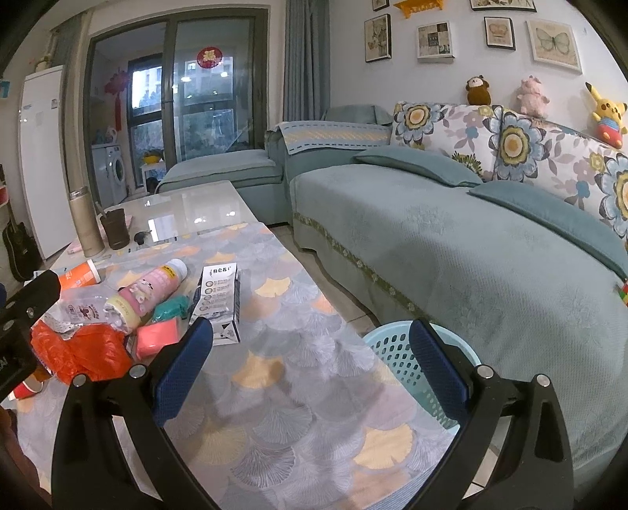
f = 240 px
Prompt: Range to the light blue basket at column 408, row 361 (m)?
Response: About 0.515 metres from the camera.

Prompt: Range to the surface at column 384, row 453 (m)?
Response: About 0.149 metres from the camera.

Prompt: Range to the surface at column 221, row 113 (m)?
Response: About 2.102 metres from the camera.

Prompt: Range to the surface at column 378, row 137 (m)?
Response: About 1.273 metres from the camera.

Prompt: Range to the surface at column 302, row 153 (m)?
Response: About 1.134 metres from the camera.

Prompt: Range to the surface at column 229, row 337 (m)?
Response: About 0.257 metres from the camera.

